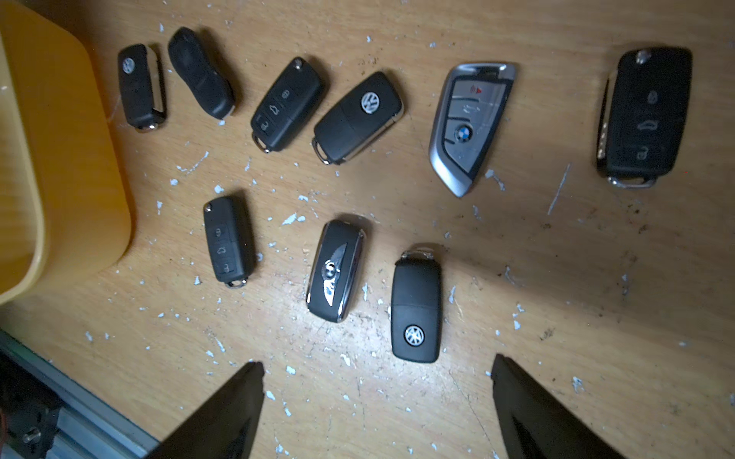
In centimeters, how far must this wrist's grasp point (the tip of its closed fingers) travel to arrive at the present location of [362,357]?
10.7

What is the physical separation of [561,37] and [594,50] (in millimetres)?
20

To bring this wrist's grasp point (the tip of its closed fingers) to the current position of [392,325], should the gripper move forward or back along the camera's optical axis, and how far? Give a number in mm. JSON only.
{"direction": "forward", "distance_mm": 76}

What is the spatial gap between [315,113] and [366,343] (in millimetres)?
168

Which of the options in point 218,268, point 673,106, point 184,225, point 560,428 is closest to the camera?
point 560,428

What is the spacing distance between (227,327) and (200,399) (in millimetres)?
72

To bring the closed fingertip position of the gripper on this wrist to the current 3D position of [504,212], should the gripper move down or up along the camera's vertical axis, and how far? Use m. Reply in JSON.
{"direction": "up", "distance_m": 0.060}

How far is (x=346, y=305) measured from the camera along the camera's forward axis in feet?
0.585

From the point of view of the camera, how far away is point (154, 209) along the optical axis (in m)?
0.239

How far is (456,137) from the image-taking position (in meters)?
0.161

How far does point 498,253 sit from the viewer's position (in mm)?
169

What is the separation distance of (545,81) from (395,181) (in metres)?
0.109

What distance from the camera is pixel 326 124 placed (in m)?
0.179

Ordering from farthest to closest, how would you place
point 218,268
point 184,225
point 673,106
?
point 184,225, point 218,268, point 673,106

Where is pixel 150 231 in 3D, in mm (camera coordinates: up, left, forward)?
(-3, 209, 241)

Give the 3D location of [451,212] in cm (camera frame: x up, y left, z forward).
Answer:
(0.9, -5.4, 17.6)

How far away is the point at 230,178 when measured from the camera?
0.218 m

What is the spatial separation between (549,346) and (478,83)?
0.160 metres

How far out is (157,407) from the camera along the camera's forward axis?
244 mm

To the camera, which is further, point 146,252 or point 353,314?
point 146,252

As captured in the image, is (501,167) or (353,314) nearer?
(501,167)

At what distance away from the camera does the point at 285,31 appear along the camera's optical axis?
0.666 ft

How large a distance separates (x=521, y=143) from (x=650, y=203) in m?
0.078

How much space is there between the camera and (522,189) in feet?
0.542

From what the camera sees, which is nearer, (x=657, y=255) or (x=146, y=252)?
(x=657, y=255)

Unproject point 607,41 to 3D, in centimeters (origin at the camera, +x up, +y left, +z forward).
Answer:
(10.4, -14.0, 15.3)

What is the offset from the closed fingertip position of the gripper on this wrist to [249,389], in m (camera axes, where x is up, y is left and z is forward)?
(-0.002, 0.043, -0.007)
